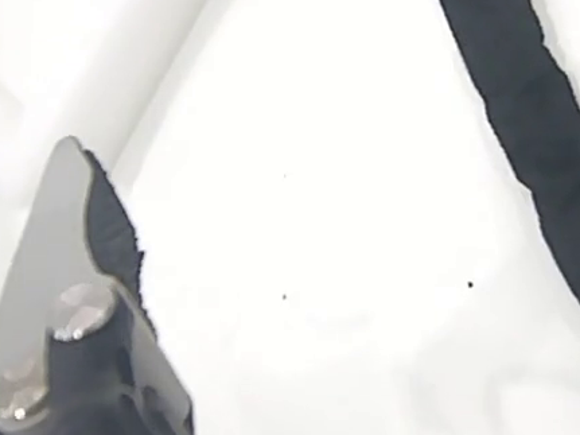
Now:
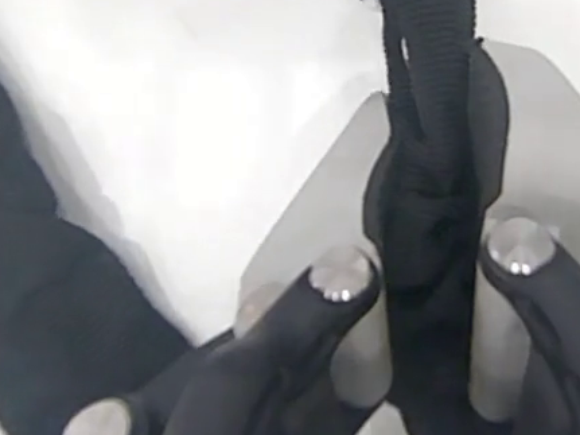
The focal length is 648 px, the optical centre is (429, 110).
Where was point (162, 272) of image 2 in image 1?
[574, 94]
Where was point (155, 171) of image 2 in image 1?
out of view
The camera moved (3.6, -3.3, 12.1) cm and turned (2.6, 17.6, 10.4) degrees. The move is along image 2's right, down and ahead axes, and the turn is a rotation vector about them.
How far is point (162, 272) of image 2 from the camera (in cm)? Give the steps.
In image 1: (574, 94)
Lens distortion: small
Without the rotation = (574, 94) rotated by (-2.6, -17.6, -10.4) degrees = (371, 116)
Disparity in x = 371 - 162 = 209 px
Pixels from centre = 371 - 429 = -58 px
Depth = (focal length * move right - pixels from centre * move ahead) / disparity = (648 * 3.6 - (-58) * 12.1) / 209 = (2332.8 - (-701.8)) / 209 = 3034.6 / 209 = 14.5 cm
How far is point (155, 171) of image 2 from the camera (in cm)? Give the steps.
In image 1: out of view, so can't triangulate
Depth by eye: about 14.3 cm
